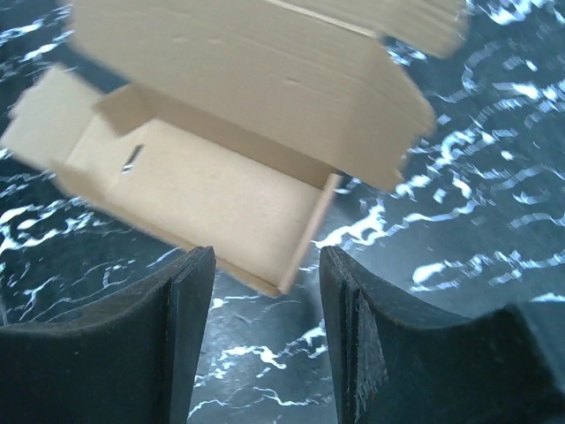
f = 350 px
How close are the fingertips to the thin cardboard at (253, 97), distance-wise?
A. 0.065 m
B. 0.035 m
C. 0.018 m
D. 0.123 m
D.

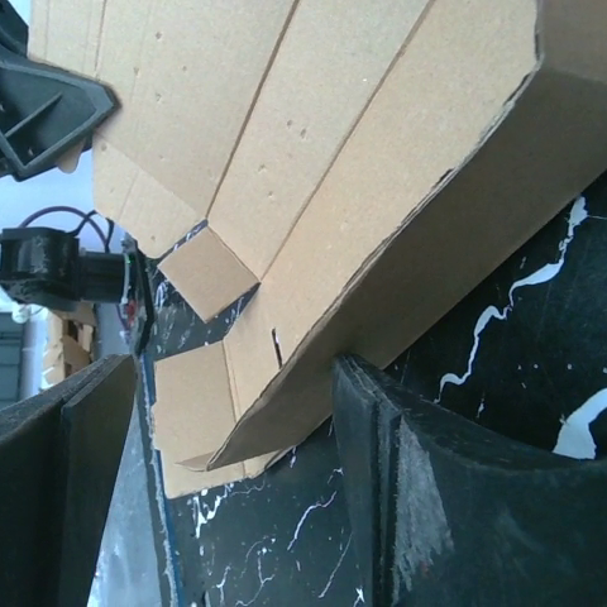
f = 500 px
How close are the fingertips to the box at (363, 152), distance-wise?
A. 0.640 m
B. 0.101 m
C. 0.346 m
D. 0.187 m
B.

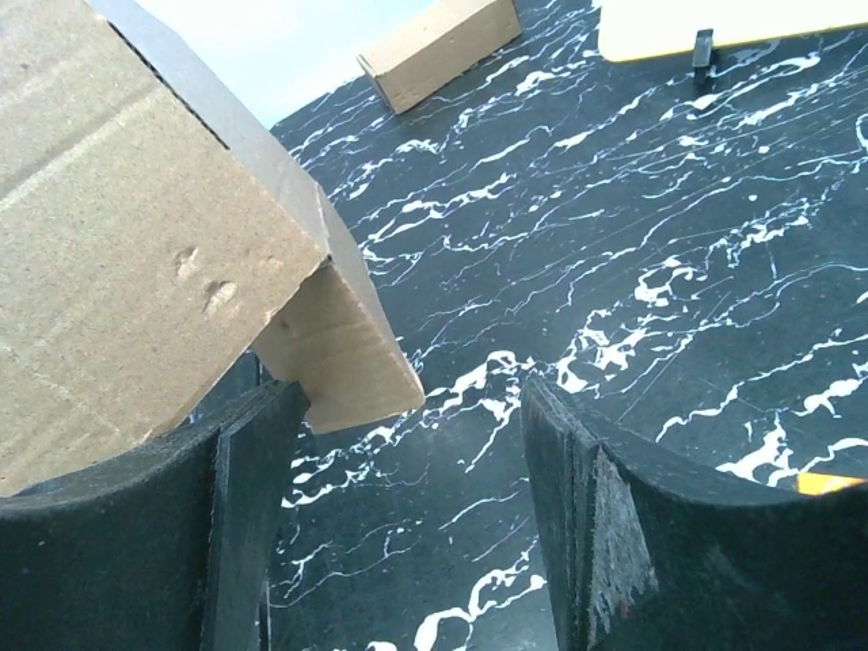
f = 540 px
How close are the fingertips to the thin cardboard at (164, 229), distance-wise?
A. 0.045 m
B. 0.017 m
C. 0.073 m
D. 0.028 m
C.

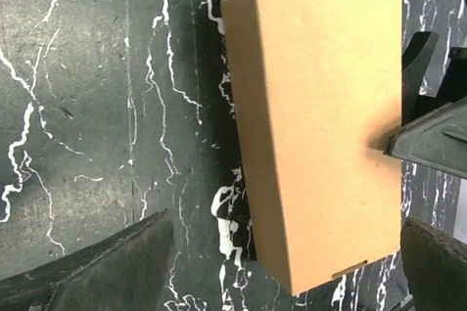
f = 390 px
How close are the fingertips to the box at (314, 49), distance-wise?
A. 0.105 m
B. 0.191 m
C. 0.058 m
A.

